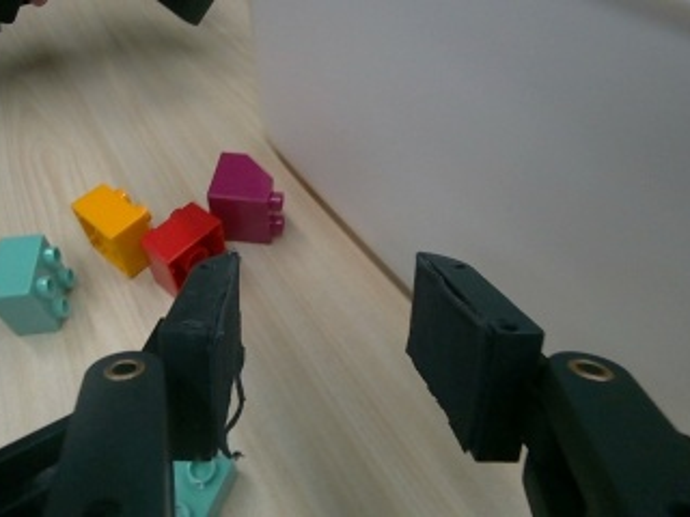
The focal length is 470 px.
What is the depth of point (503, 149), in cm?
12.4
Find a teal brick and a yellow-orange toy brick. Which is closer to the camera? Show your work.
Teal brick: at (29, 281), depth ~ 18.7 cm
Yellow-orange toy brick: at (113, 218), depth ~ 20.8 cm
Comparison: 18.7 < 20.8
Answer: teal brick
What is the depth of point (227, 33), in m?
0.36
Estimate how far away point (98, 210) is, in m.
0.21
